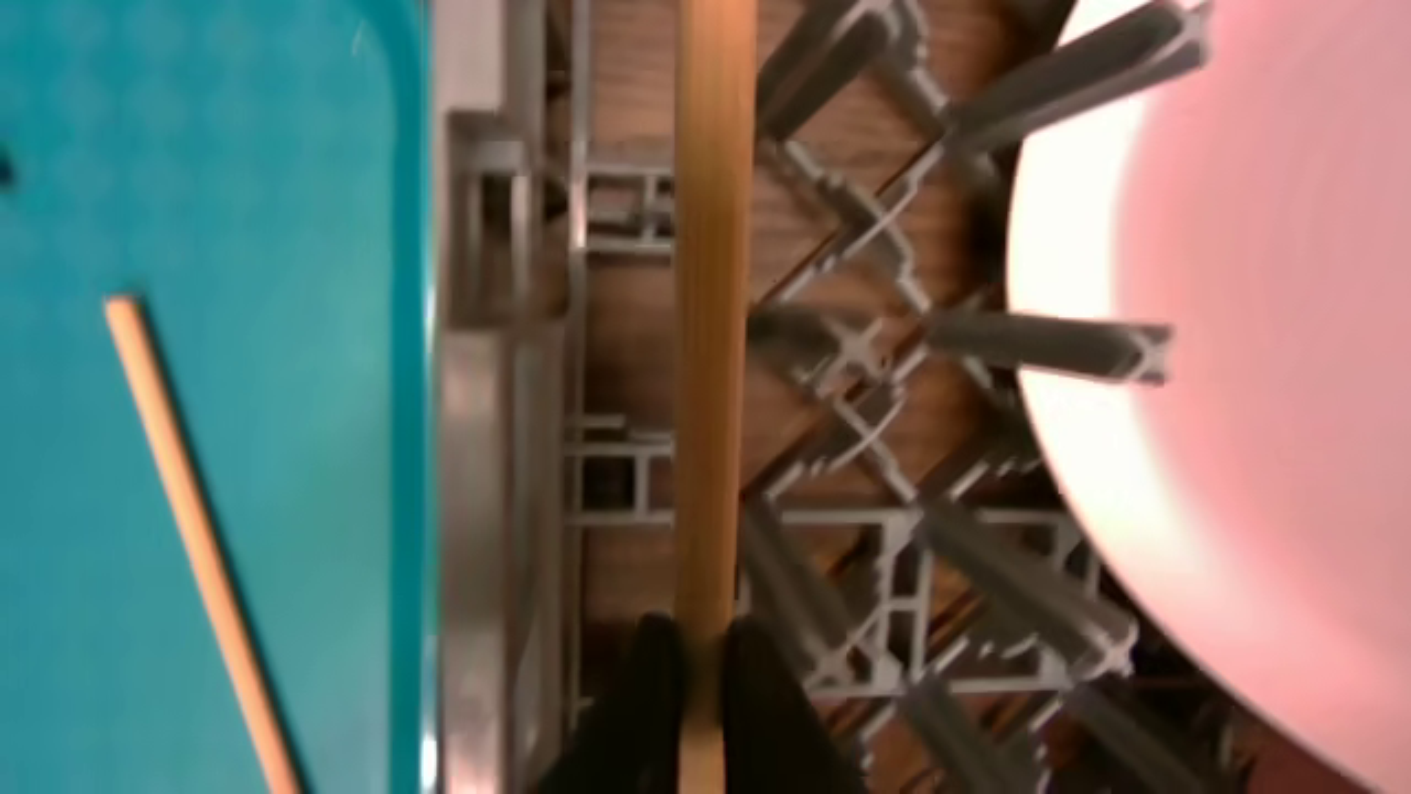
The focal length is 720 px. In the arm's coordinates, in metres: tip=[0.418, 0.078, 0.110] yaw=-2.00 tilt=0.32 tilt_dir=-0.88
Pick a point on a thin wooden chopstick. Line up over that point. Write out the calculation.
Thin wooden chopstick: at (120, 307)
Where the gripper would land: (650, 476)
Error right in the image ≈ -0.132 m
Error up in the image ≈ 0.044 m
Image right, in the arm's axes = (cos(yaw), sin(yaw)) = (cos(-2.00), sin(-2.00)) = (-0.416, -0.909)
Image up, in the arm's axes = (-sin(yaw), cos(yaw)) = (0.909, -0.416)
Move = error right × image right + error up × image up = -0.132 × (-0.416, -0.909) + 0.044 × (0.909, -0.416) = (0.095, 0.102) m
Goal = tip + move = (0.418, 0.078) + (0.095, 0.102) = (0.513, 0.180) m
Length of the move = √(0.095² + 0.102²) = 0.139 m
Lined up to begin with (within 0.02 m)? 0.139 ≥ 0.02, so no
